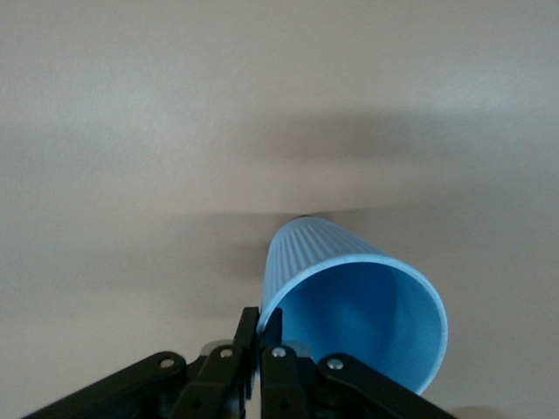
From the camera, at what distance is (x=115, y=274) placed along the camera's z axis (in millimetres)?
249

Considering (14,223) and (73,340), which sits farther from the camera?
(73,340)

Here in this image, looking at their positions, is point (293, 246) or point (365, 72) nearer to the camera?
point (293, 246)

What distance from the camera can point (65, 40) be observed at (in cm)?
21.0

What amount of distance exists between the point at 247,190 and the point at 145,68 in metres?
0.102

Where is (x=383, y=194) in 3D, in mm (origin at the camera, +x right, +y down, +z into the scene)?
(72, -14, 241)

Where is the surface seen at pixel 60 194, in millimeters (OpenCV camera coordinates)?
(-154, -13, 234)

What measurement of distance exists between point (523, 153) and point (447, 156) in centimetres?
5.5

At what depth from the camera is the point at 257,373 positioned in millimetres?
140

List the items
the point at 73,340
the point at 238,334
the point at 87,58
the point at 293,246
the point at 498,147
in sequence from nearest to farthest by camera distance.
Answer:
the point at 238,334
the point at 293,246
the point at 87,58
the point at 498,147
the point at 73,340

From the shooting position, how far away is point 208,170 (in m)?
0.233

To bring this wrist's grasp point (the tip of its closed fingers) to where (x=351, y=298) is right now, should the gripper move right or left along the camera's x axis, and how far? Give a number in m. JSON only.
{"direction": "right", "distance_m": 0.056}

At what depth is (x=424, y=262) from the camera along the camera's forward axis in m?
0.254

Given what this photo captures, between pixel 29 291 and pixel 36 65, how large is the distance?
16.0 centimetres

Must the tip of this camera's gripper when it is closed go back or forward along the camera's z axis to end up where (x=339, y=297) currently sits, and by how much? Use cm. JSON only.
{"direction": "forward", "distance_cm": 6.8}

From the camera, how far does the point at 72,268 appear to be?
0.247 meters

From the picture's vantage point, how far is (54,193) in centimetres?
23.3

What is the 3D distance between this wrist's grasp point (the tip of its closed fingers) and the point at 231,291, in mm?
95

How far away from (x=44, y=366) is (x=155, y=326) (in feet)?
0.318

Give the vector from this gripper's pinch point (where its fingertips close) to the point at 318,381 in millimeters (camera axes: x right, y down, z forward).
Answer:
(22, -7, -54)

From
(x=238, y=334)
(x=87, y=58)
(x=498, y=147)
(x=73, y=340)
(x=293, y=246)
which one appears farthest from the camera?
(x=73, y=340)

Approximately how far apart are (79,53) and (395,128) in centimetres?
21.1

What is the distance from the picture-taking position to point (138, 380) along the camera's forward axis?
10.4 centimetres

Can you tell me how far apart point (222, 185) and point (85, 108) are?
10.2 cm

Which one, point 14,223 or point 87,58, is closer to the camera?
point 87,58

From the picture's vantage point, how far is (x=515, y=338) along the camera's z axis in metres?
0.273

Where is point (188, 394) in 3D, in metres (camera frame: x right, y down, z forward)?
(-0.026, 0.049, 0.092)
